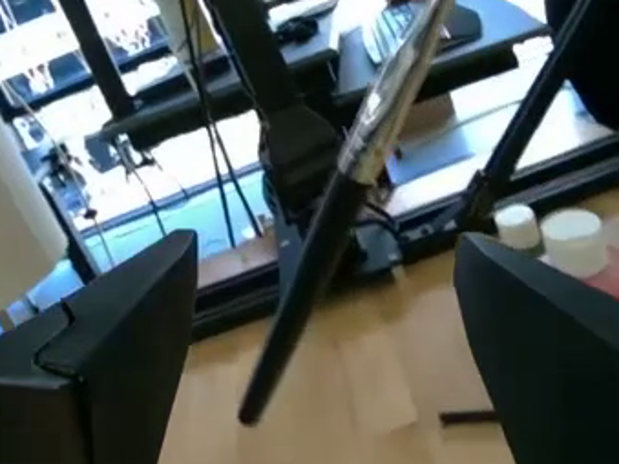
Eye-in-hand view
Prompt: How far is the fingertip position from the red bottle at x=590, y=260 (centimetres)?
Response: around 22.5 cm

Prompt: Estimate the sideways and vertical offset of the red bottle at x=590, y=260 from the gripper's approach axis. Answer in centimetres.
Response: 14.2 cm right, 8.8 cm down

